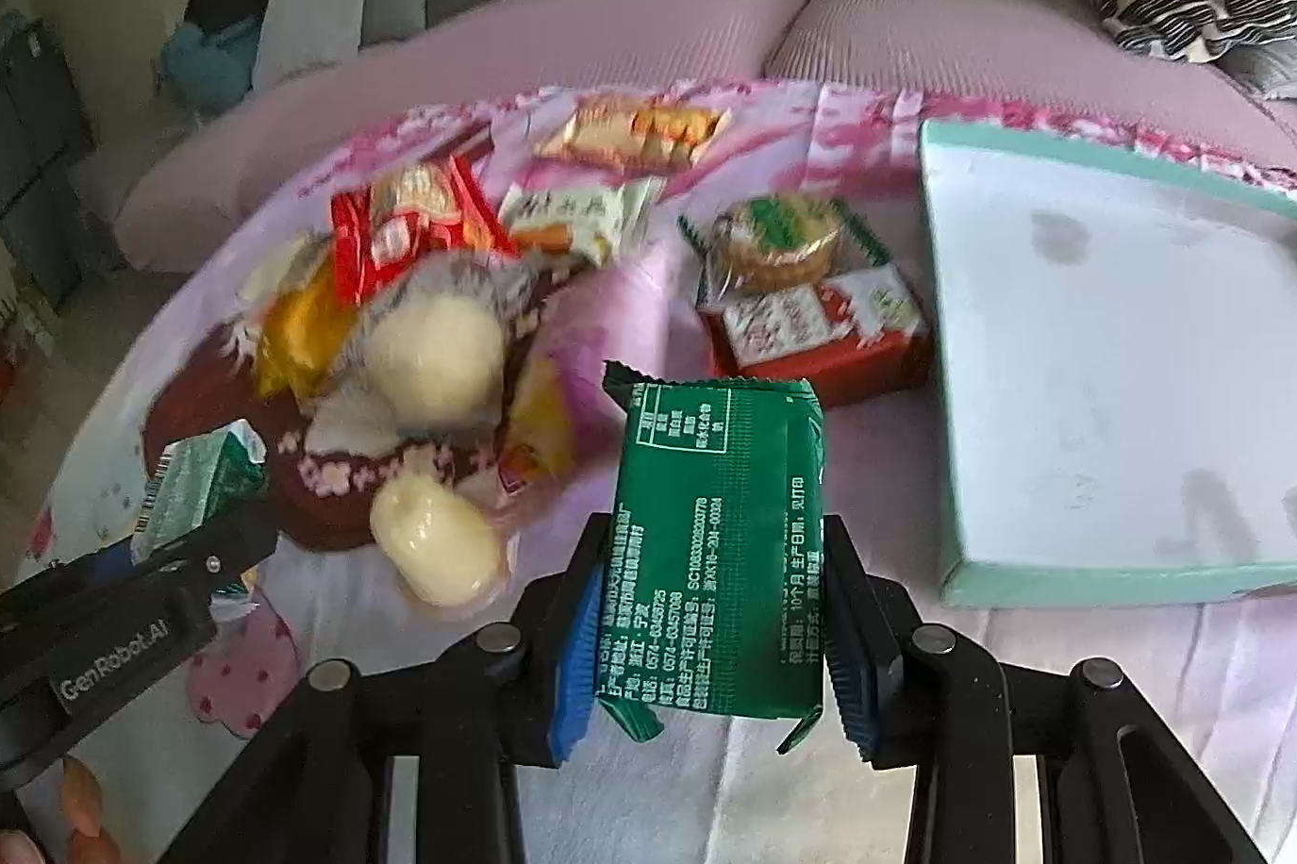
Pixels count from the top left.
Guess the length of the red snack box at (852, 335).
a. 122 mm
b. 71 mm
b.
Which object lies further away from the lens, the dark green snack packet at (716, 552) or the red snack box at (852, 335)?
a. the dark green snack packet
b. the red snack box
b.
